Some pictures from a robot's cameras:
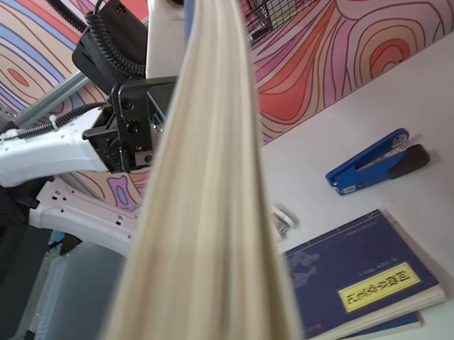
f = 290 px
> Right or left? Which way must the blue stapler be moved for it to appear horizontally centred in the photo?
left
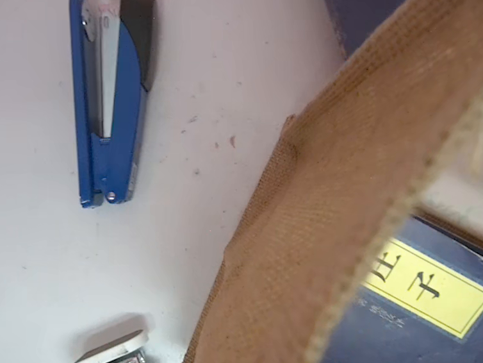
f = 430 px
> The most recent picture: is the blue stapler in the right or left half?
left
